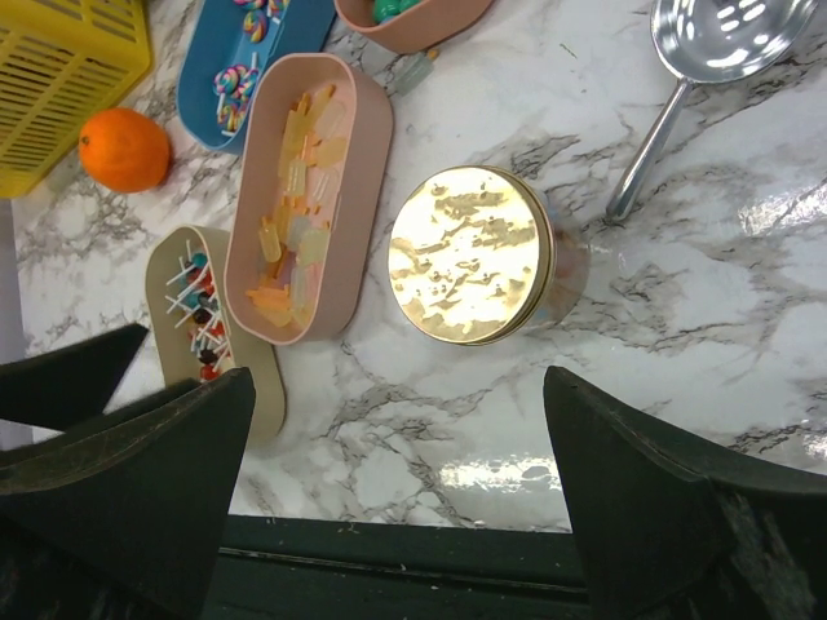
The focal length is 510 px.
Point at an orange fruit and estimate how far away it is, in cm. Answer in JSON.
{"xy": [124, 149], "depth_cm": 44.4}
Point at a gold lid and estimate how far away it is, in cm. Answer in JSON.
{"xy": [469, 257], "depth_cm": 23.2}
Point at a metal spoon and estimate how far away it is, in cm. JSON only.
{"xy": [711, 41], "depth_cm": 21.1}
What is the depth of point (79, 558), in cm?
7.3
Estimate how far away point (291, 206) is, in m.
0.381
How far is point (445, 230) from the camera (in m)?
0.240
